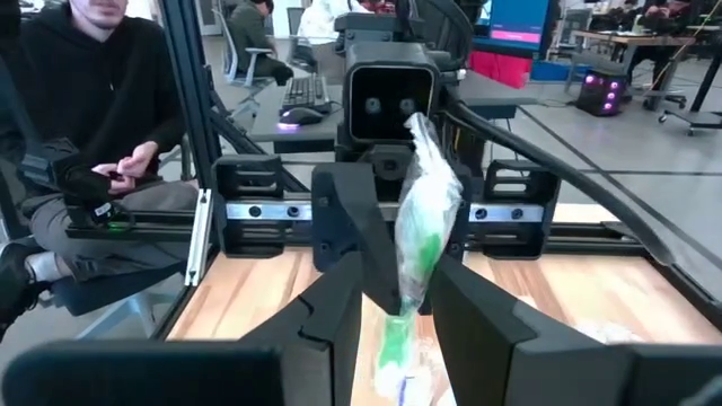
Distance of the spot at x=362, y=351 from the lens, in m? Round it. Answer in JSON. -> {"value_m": 0.45}
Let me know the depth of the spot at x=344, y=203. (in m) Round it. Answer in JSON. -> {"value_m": 0.16}
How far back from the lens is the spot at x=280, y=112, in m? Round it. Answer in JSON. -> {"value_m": 1.03}
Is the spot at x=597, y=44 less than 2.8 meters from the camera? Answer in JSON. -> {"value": false}
